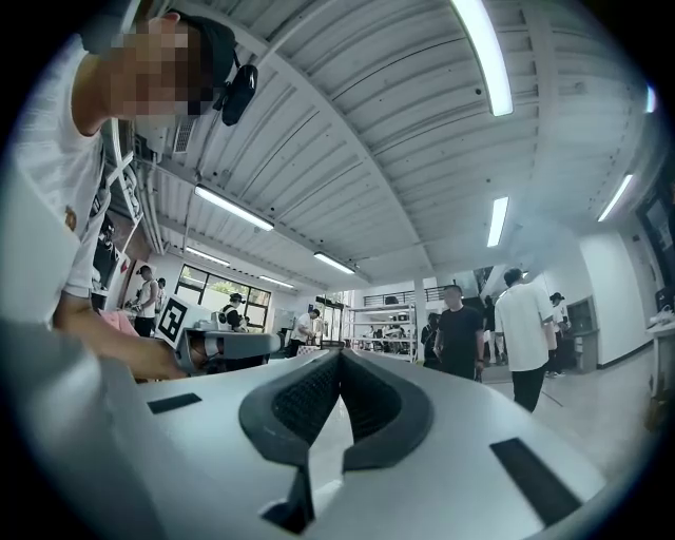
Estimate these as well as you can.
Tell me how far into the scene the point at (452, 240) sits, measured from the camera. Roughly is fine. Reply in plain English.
The camera is 2.9 metres from the point at (452, 240).
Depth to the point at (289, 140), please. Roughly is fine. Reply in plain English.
It's 1.4 metres away.
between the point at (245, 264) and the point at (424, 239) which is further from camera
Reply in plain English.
I think the point at (245, 264).
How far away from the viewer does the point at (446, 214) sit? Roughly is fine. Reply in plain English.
2.2 metres.
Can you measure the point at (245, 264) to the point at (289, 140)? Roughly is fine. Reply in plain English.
It comes to 4.0 metres.
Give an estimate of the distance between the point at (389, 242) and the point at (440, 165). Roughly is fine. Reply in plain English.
About 1.8 metres, straight-line.
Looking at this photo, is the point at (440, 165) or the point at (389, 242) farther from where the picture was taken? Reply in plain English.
The point at (389, 242), it's more distant.
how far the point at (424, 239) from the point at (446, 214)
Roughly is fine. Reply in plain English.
Best guess: 0.8 metres.
